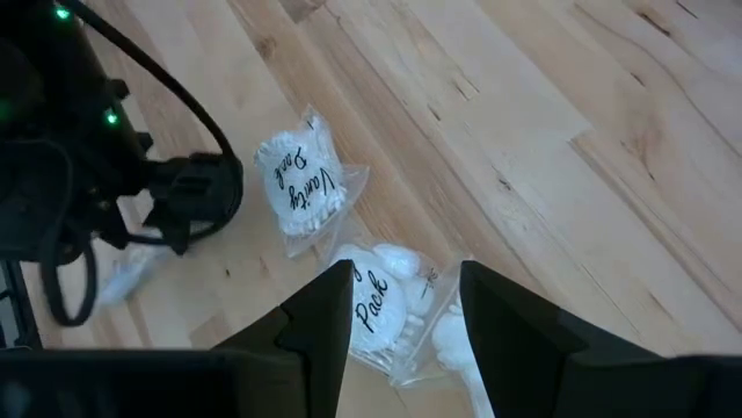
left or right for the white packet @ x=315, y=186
Left

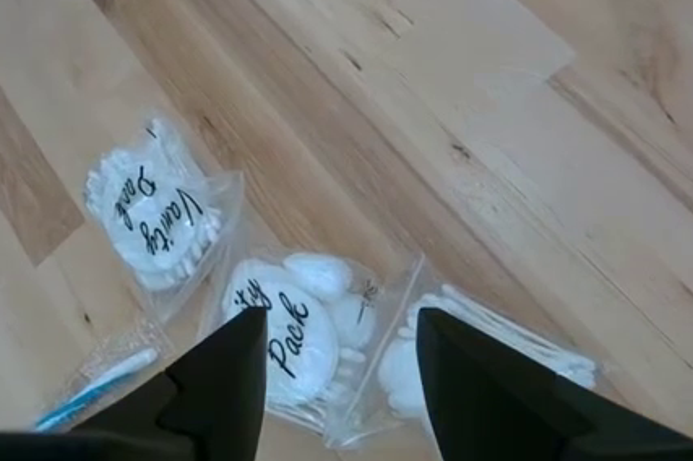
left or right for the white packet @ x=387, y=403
Right

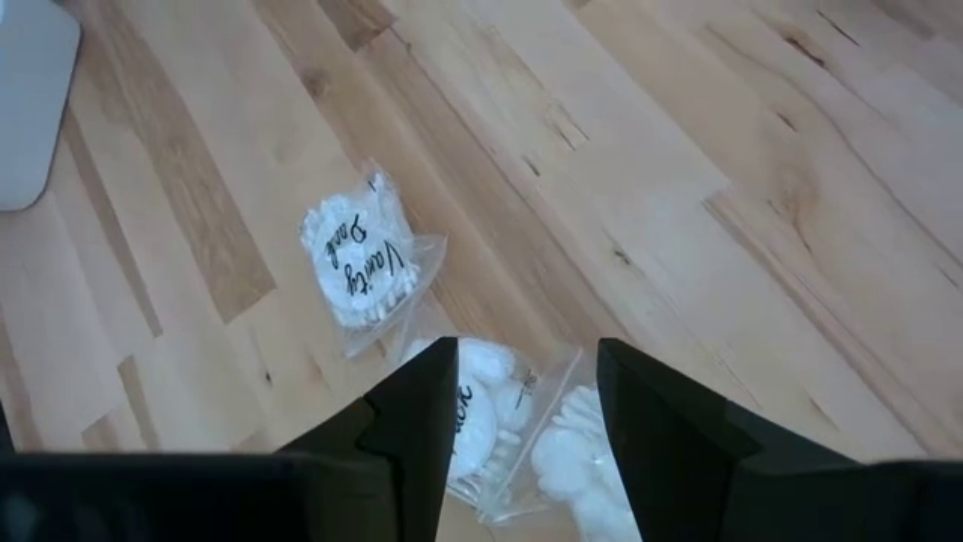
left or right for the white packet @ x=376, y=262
Left

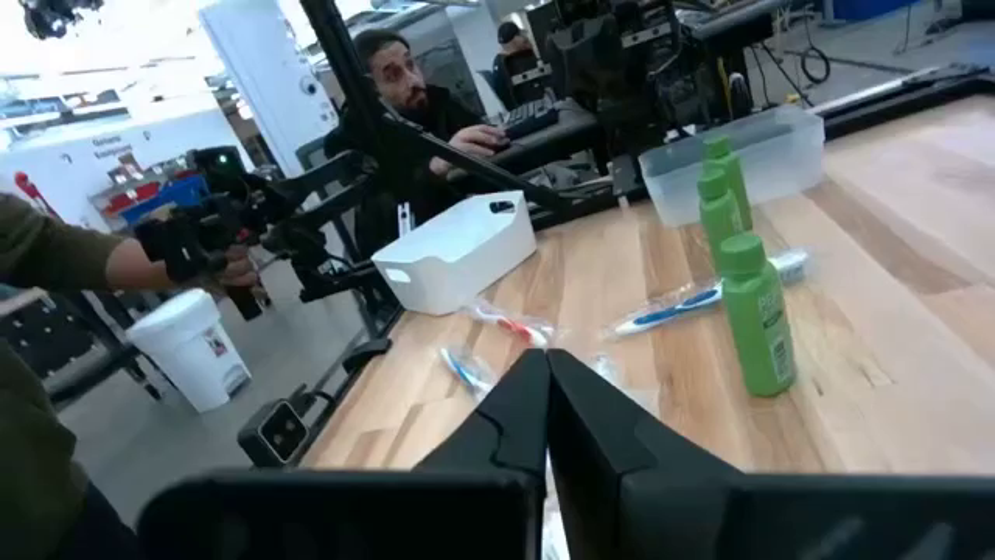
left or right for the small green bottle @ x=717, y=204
Right

